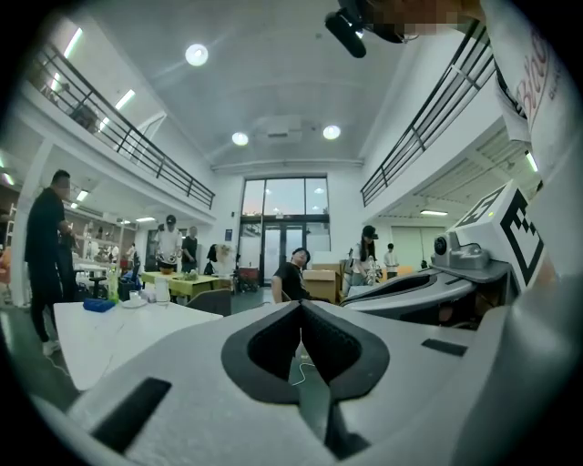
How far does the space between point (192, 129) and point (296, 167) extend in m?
4.091

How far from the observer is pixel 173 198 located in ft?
10.266

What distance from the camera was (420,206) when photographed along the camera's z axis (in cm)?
335.6

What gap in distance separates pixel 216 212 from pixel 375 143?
640.9cm

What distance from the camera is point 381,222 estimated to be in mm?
4672

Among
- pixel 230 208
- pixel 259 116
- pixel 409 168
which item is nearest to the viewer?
pixel 409 168

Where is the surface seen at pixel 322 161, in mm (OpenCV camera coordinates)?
(995, -2797, 4984)

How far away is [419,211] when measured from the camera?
3.729 metres

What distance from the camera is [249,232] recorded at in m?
5.164

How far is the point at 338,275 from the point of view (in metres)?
3.439

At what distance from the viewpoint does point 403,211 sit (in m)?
3.895

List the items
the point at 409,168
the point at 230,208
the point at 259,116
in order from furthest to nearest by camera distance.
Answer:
the point at 230,208 → the point at 259,116 → the point at 409,168

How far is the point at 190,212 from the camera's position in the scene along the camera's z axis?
3.905 m

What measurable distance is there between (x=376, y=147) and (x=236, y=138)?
4658 mm

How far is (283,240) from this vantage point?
16.709 ft

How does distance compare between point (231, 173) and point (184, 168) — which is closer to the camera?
point (184, 168)

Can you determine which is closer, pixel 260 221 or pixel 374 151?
pixel 374 151

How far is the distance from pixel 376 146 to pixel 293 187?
3.414 metres

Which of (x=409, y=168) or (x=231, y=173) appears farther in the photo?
(x=231, y=173)

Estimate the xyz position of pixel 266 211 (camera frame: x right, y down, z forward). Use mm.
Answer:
(-1185, -848, 5336)

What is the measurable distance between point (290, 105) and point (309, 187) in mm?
3043

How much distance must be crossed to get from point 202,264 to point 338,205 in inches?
223.99

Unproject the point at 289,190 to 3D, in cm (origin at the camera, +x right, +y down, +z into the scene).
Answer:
(-29.5, -173.2, 547.5)
